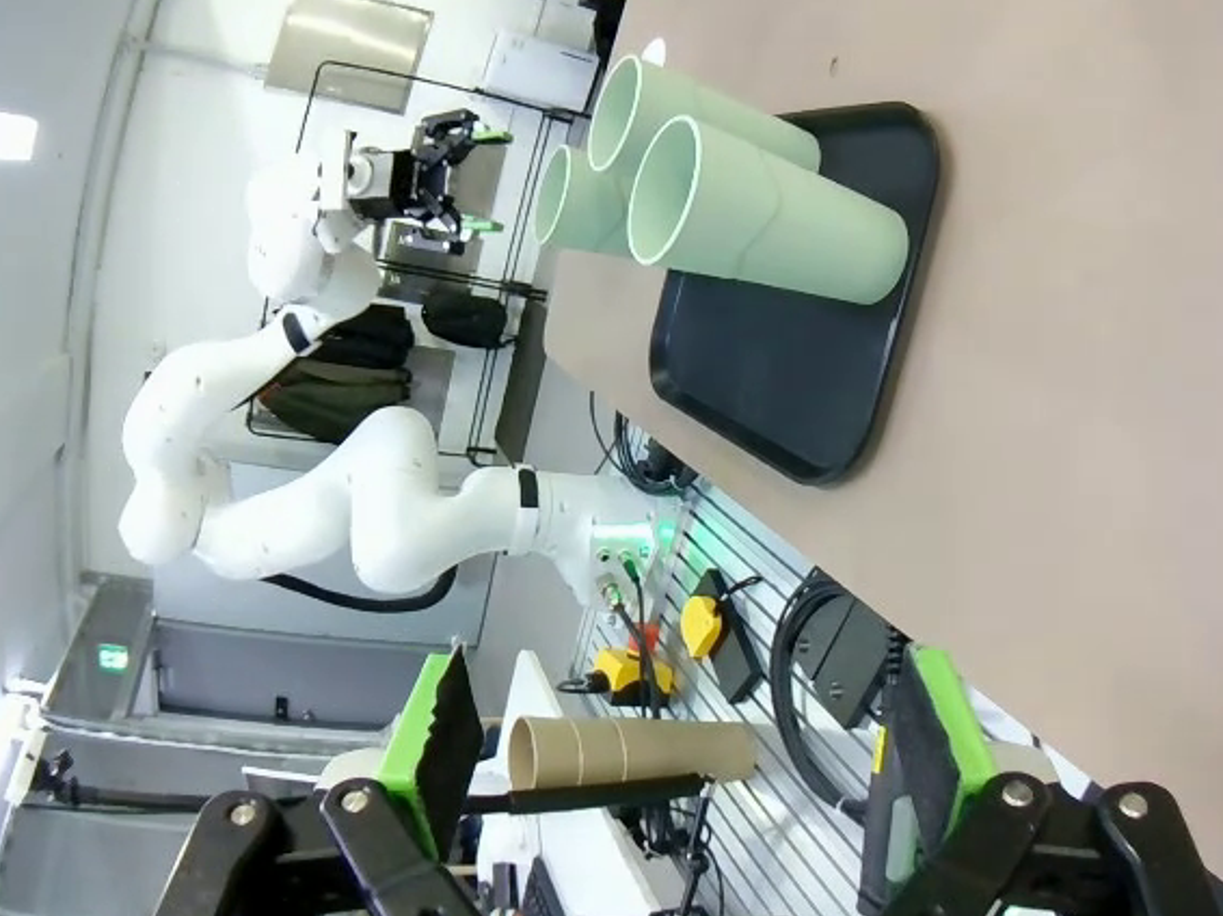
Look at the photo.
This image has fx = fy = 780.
I need the length of the cup seen at x=722, y=208.
A) 17.2 cm
B) 35.6 cm
Answer: A
Does the cup seen at x=722, y=208 measure less than 10 cm from side to side?
A) Yes
B) No
Answer: A
